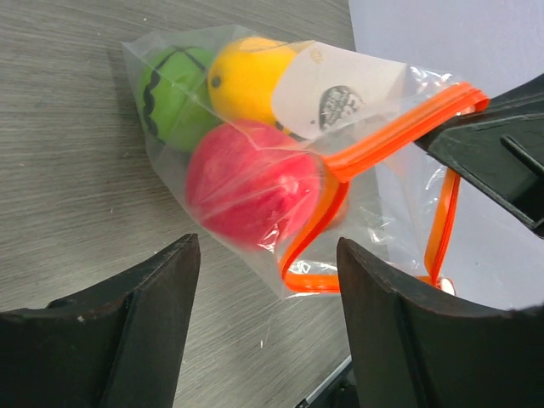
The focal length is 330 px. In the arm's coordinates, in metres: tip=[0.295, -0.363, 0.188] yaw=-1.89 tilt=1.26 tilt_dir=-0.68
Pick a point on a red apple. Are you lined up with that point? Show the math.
Red apple: pixel (252, 187)
Going straight down, the gripper lands at: (108, 256)
Gap right in the picture ~ 0.005 m
Gap up in the picture ~ 0.030 m
Picture right, in the arm's axes = (cos(yaw), sin(yaw)) = (cos(-1.89), sin(-1.89)) = (-0.314, -0.949)
Picture up, in the arm's axes = (-sin(yaw), cos(yaw)) = (0.949, -0.314)
Move = gap right * picture right + gap up * picture up = 0.005 * (-0.314, -0.949) + 0.030 * (0.949, -0.314) = (0.027, -0.014) m
Goal = tip + move = (0.295, -0.363) + (0.027, -0.014) = (0.322, -0.377) m
Length of the move = sqrt(0.027**2 + (-0.014)**2) = 0.030 m
Lined up (within 0.02 m)? 0.030 >= 0.02, so no
